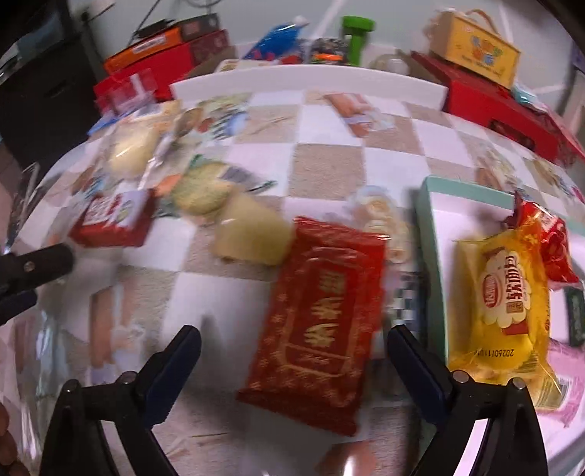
Question: Say the depth of point (134, 195). Measure in inches. Roughly is fine.
Answer: about 6 inches

Question: Say the depth of point (425, 339). Measure in inches. Roughly is fine.
Answer: about 4 inches

Question: Say the depth of point (289, 367). Measure in inches. Roughly is fine.
Answer: about 4 inches

Question: Say the depth of point (364, 308). Measure in inches. Roughly is fine.
Answer: about 4 inches

Question: Say the depth of point (193, 279). Measure in inches. Roughly is fine.
Answer: about 5 inches

Question: Say the depth of point (249, 81). Measure in inches. Roughly is fine.
Answer: about 11 inches

